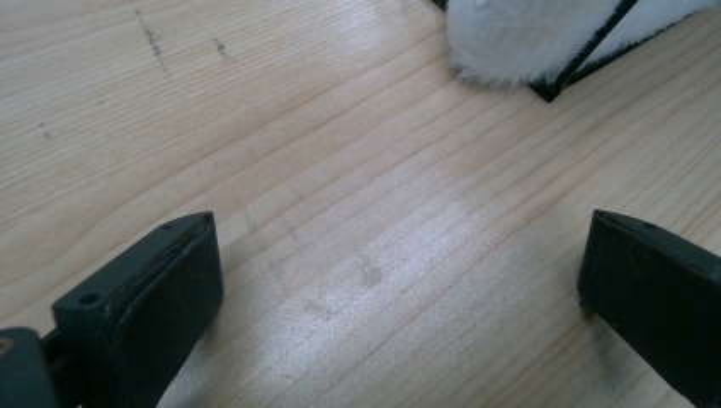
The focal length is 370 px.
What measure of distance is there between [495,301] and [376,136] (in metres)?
0.062

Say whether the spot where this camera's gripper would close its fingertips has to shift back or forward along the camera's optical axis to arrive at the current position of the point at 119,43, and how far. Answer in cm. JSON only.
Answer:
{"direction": "forward", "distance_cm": 2.8}

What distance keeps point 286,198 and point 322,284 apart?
1.14 inches

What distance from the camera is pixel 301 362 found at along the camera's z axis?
92mm

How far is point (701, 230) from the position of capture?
4.16 inches

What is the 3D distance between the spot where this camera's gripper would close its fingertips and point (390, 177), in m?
0.016

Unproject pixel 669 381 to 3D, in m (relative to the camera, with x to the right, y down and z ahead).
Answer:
(0.056, 0.032, 0.067)

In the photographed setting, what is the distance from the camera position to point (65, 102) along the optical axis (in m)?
0.129

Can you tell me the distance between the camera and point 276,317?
3.82 inches

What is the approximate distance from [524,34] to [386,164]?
56 mm

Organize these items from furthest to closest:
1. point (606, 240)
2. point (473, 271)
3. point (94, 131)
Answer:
point (94, 131)
point (473, 271)
point (606, 240)

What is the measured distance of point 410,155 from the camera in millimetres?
118

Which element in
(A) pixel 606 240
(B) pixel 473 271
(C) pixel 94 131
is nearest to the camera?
(A) pixel 606 240

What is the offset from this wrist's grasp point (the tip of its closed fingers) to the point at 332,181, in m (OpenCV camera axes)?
(-0.018, -0.015, 0.001)

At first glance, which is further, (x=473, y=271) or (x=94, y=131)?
(x=94, y=131)

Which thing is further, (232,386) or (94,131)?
(94,131)

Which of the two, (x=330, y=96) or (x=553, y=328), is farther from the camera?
(x=330, y=96)

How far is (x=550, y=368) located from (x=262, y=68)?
0.427 feet

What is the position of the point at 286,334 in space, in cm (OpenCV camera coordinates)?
(-1.9, 3.4, 9.5)

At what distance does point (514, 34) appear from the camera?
11.0 cm

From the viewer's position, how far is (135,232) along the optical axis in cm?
10.8

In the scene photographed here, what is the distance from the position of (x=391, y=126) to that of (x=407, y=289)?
54mm

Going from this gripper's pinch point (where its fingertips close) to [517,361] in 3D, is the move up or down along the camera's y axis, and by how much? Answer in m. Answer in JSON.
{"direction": "down", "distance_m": 0.032}

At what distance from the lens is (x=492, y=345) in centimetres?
9.3

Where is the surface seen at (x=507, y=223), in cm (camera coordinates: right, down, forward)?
(4.3, 0.6, 10.8)

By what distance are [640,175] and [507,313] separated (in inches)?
2.50

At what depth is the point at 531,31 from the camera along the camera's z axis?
107mm
